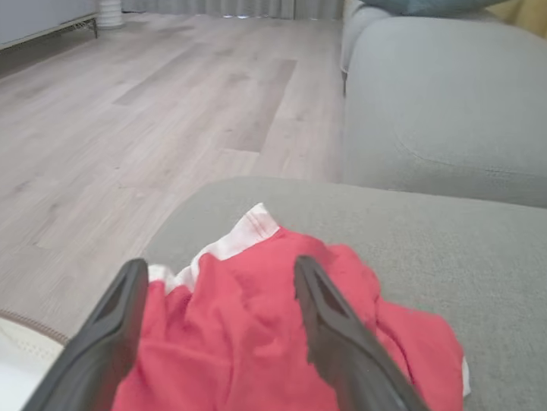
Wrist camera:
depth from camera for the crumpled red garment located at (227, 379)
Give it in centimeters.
Roughly 17.3 centimeters from the viewpoint.
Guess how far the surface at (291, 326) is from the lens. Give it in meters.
Somewhere near 0.191 meters.
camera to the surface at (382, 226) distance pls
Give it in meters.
It's 0.357 meters away.
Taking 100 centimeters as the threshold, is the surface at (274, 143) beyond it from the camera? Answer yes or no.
Yes.
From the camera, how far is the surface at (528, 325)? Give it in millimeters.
262 millimeters or so.
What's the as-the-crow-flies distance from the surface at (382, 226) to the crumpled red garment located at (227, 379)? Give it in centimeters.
Best guess: 23.0 centimeters.
